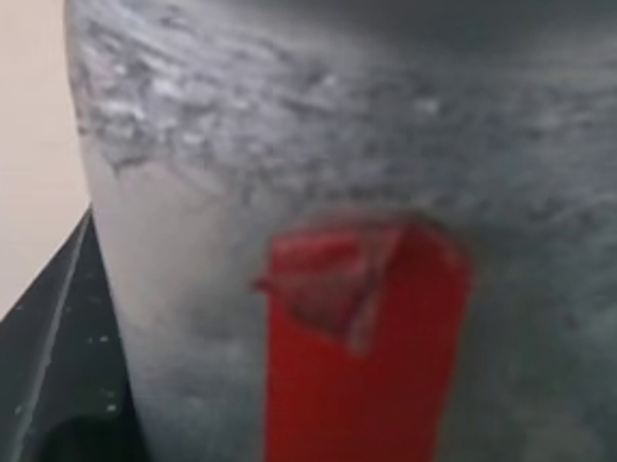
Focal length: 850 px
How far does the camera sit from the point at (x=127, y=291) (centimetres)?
6.0 centimetres
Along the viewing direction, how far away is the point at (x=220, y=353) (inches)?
2.3 inches
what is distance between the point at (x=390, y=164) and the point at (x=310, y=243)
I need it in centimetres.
0.8 centimetres
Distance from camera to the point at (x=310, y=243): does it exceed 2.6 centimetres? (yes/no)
yes
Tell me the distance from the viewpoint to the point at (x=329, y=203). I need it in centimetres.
5.9 centimetres
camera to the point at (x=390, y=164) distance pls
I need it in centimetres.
5.8 centimetres
